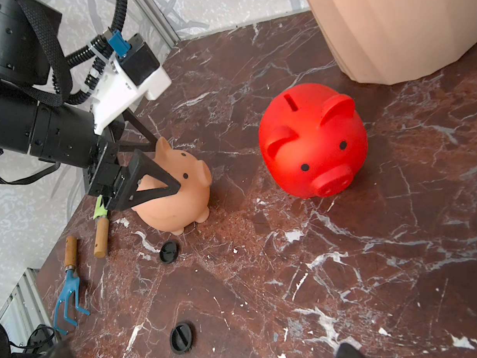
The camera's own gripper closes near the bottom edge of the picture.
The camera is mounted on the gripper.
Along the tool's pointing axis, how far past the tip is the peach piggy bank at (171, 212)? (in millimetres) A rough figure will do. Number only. 247
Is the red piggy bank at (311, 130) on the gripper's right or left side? right
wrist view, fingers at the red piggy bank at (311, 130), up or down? up
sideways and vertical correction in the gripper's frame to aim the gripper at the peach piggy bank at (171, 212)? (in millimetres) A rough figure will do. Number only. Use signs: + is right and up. (-42, -79)
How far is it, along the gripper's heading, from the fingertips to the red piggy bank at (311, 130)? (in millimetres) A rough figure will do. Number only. 182
